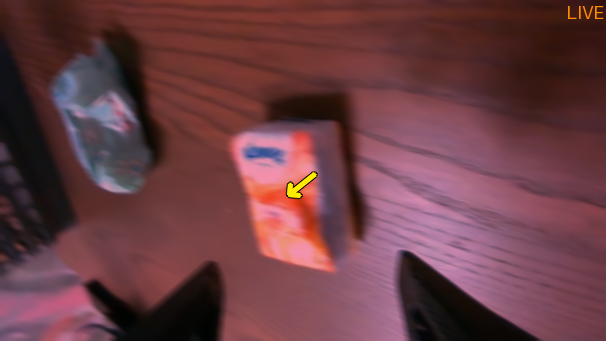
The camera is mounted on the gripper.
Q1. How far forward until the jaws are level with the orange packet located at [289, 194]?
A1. 5.4 centimeters

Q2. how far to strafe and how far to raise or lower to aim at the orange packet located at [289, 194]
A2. 0.5 centimeters to the left and 0.1 centimeters up

